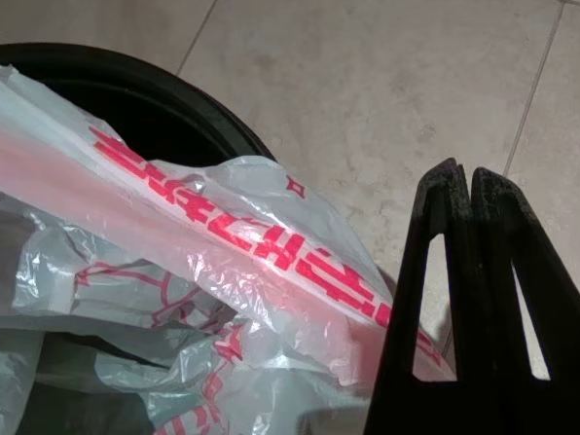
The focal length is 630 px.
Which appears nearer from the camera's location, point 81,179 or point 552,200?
point 81,179

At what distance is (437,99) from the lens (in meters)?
0.518

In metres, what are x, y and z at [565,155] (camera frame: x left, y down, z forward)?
(-0.220, -0.050, 0.475)

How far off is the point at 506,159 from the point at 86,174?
1.190 feet

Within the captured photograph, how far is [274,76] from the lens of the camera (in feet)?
1.859

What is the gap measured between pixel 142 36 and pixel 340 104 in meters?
0.202

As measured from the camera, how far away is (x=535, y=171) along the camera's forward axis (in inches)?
18.83

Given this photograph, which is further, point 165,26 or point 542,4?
point 165,26

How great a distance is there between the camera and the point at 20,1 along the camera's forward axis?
665mm

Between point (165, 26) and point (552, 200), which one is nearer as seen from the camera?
point (552, 200)

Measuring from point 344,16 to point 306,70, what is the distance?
0.204 ft

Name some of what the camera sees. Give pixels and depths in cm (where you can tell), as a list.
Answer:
- new bag [188,249]
- tiled floor [401,34]: 54.6 cm
- black bin [128,101]

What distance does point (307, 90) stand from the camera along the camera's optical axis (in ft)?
1.816

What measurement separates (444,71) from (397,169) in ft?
0.319

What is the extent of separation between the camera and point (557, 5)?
0.514m

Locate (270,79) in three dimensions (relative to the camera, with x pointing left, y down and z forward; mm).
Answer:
(15, -121, 567)

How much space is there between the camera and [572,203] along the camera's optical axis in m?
0.462

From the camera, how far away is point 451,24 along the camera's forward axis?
0.535 m
